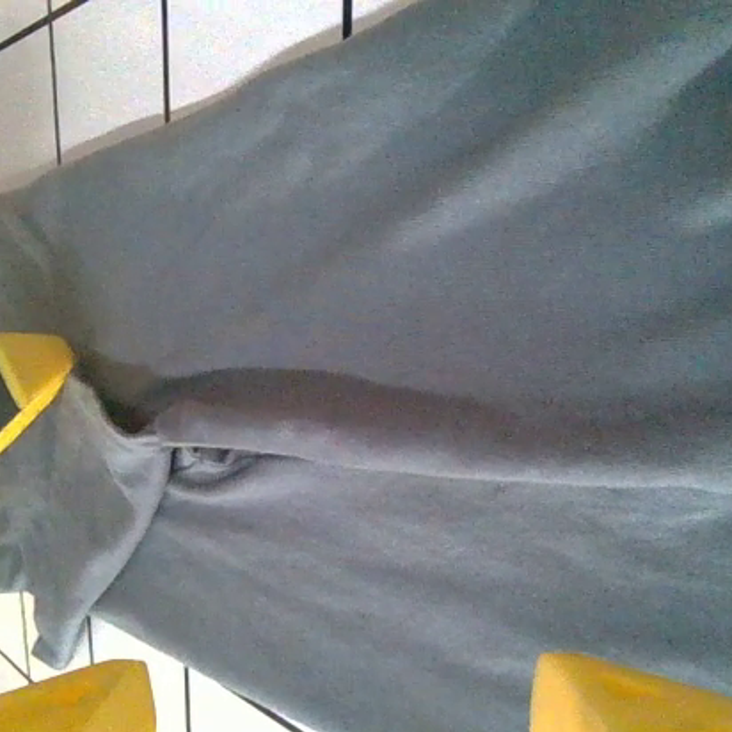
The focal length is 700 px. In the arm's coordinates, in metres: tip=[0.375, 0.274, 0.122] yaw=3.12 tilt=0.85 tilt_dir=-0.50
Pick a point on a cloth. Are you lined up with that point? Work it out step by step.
Cloth: pixel (505, 356)
Where the gripper would land if lowered vertically: (654, 538)
Error right in the picture ≈ -0.039 m
Error up in the picture ≈ 0.043 m
Picture right, in the arm's axes = (cos(yaw), sin(yaw)) = (cos(3.12), sin(3.12)) = (-1.000, 0.022)
Picture up, in the arm's axes = (-sin(yaw), cos(yaw)) = (-0.022, -1.000)
Move = error right × picture right + error up × picture up = -0.039 × (-1.000, 0.022) + 0.043 × (-0.022, -1.000) = (0.038, -0.044) m
Target = tip + move = (0.375, 0.274) + (0.038, -0.044) = (0.413, 0.230) m
Length of the move = √(0.038² + (-0.044)²) = 0.058 m
Lined up (within 0.02 m)? 0.058 ≥ 0.02, so no
